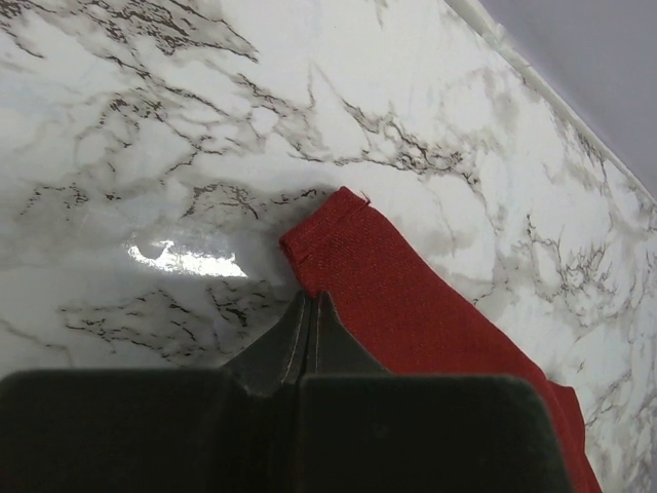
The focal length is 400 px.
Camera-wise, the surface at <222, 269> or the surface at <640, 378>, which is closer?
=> That would be the surface at <222, 269>.
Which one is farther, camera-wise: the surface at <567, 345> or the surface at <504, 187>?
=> That would be the surface at <567, 345>.
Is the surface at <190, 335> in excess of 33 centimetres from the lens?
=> no
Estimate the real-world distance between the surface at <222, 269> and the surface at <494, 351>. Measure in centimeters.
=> That's roughly 15.2 centimetres.
